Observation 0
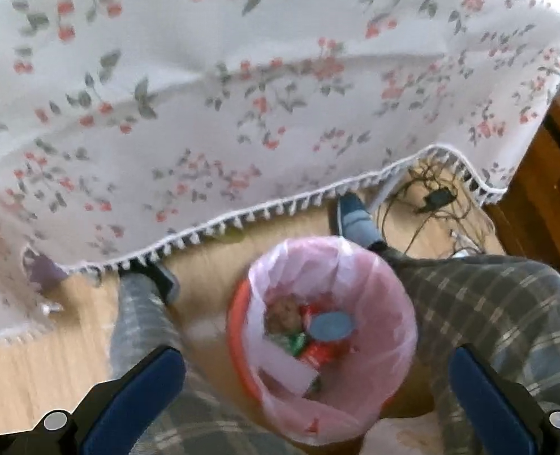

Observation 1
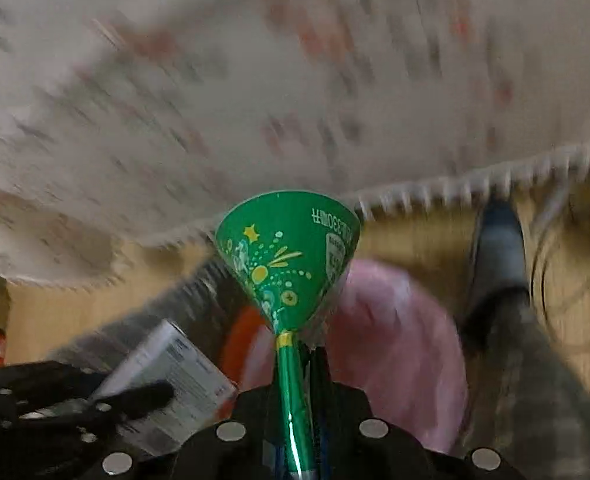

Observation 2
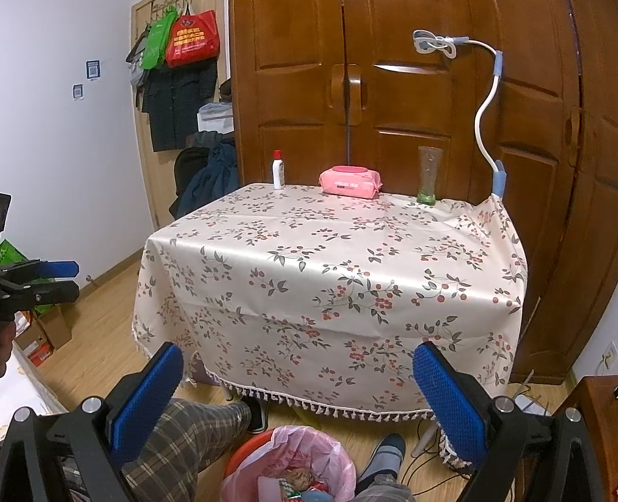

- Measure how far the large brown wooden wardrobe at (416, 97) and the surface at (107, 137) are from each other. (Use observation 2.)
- 204 cm
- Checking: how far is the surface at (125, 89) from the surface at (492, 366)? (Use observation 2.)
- 255 cm
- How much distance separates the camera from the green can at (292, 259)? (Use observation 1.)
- 12 cm
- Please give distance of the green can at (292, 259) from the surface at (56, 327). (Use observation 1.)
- 128 cm
